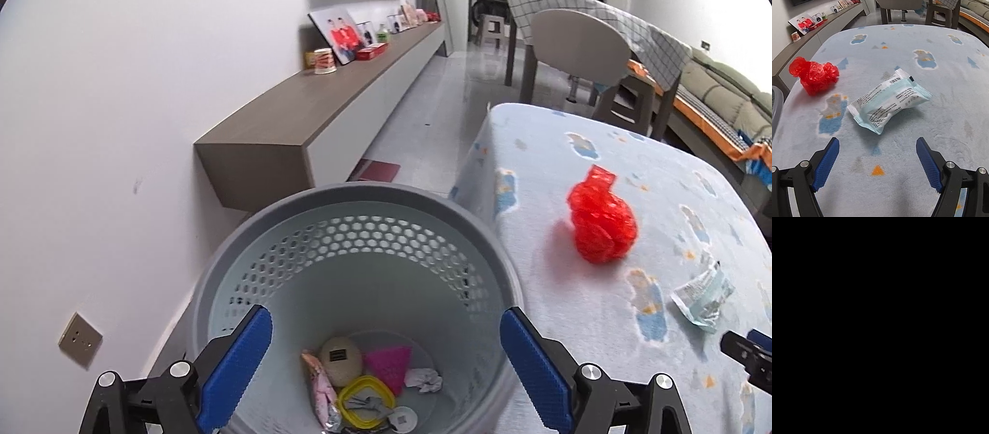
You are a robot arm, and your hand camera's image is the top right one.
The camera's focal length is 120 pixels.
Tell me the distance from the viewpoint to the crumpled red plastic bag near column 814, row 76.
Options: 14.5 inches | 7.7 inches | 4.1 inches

7.7 inches

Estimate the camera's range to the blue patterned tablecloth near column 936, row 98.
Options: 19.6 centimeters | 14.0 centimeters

19.6 centimeters

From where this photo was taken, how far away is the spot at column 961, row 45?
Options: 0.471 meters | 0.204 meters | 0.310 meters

0.310 meters

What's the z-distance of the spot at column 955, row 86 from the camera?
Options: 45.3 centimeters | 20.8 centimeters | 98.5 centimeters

20.8 centimeters

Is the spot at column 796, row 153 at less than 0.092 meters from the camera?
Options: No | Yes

No

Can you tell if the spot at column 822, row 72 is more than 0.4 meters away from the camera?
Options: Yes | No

No

